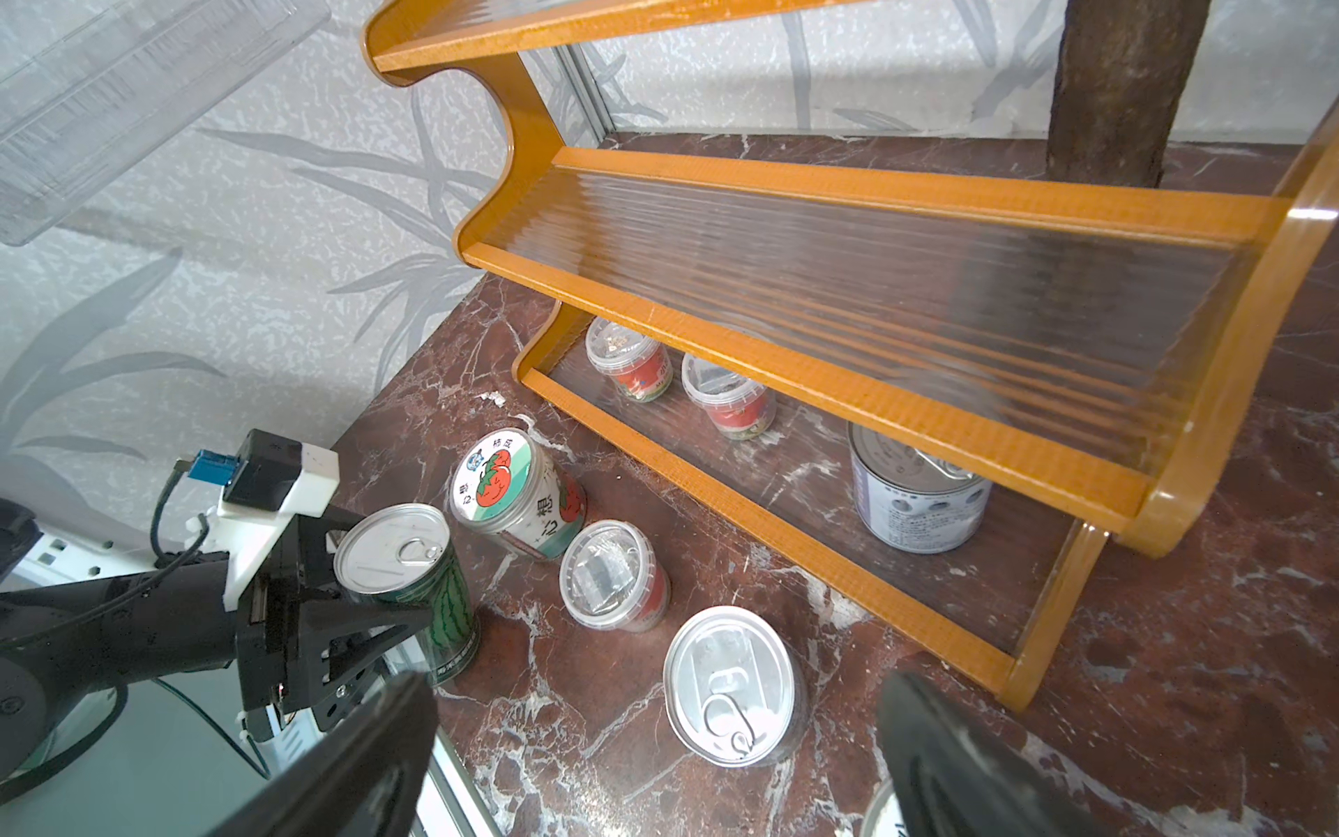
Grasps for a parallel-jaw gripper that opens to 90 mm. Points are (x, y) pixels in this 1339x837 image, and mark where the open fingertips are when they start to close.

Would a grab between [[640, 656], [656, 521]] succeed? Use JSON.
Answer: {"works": true}

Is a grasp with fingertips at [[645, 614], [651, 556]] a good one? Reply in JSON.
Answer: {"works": false, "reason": "too_narrow"}

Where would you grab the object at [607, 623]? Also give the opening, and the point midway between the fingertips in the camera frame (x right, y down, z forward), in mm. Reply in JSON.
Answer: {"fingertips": [[591, 645], [656, 527]], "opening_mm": 90, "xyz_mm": [-22, 112, 348]}

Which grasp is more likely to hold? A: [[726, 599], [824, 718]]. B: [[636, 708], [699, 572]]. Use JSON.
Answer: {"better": "A", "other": "slips"}

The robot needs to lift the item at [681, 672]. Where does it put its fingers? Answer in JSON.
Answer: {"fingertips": [[714, 774], [764, 610]]}

